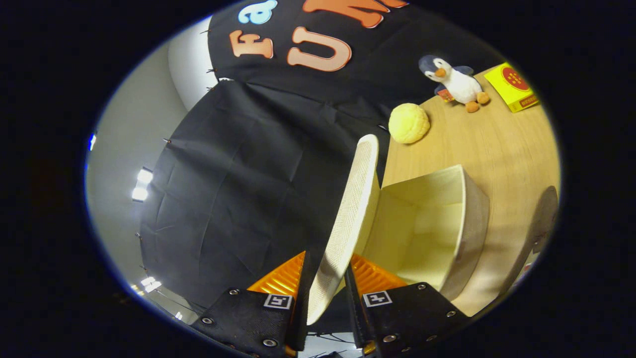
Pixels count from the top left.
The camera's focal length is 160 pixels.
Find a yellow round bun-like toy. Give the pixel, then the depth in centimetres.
<408, 123>, 45.2 cm

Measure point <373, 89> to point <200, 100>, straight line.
117.0 cm

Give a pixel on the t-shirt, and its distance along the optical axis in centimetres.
no t-shirt in this image

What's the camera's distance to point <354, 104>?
88.6 cm

